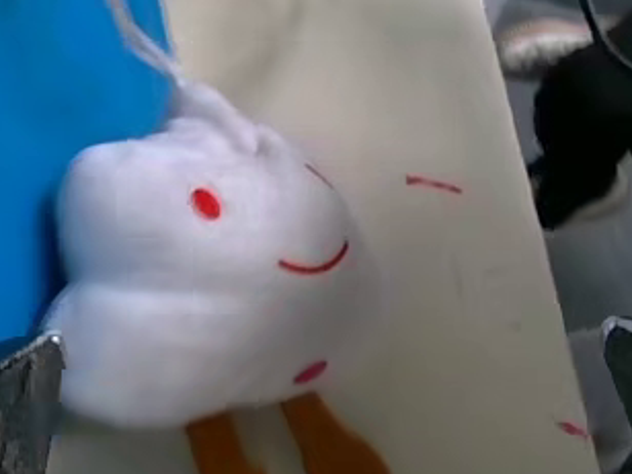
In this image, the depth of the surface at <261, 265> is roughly 16.0cm.
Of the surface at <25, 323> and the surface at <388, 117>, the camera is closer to the surface at <25, 323>.
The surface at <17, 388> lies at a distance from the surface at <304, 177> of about 10.2cm.
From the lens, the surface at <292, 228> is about 16.6cm away.
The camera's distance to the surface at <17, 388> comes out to 8.3cm.
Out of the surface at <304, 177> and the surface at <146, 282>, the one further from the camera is the surface at <304, 177>.
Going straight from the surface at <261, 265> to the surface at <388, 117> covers 15.4cm.
